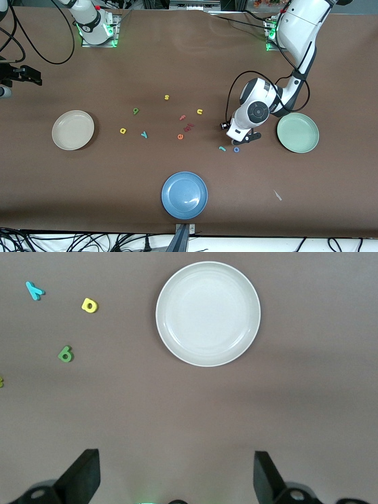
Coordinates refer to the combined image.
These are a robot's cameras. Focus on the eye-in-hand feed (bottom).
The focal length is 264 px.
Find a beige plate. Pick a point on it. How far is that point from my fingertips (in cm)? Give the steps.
Where the fingertips would meet: at (179, 456), depth ≈ 16.4 cm
Beige plate: at (208, 314), depth ≈ 51.5 cm
Ahead = object depth − fingertip depth = 51.5 − 16.4 = 35.1 cm
Right of the fingertips ≈ 3.5 cm
Down from the fingertips ≈ -15.2 cm
Total distance = √(ahead² + right² + down²) = √(35.1² + 3.5² + (-15.2)²) = 38.4 cm
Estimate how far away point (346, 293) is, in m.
0.510
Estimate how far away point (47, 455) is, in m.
0.614
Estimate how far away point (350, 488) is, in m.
0.646
